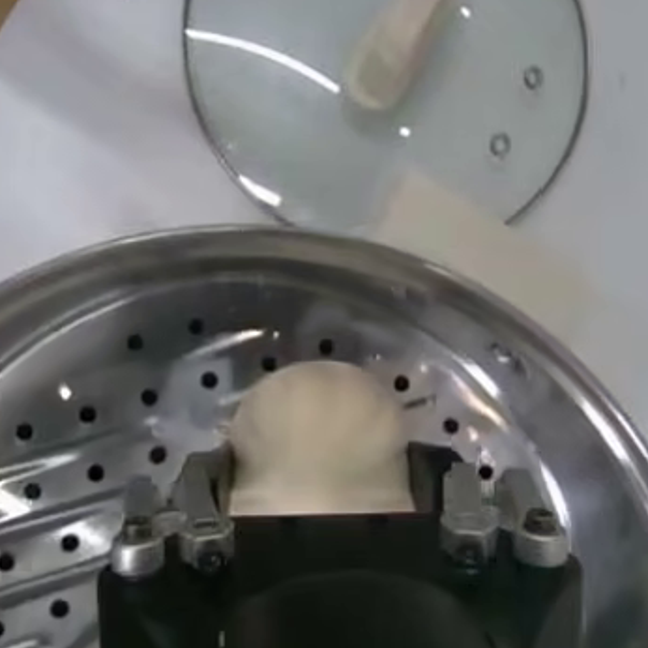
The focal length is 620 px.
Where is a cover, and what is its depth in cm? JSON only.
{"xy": [265, 85], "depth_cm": 41.6}
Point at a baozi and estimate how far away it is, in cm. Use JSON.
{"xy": [311, 422], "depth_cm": 23.0}
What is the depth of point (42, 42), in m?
0.403
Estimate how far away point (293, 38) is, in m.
0.421
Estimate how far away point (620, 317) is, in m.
0.432
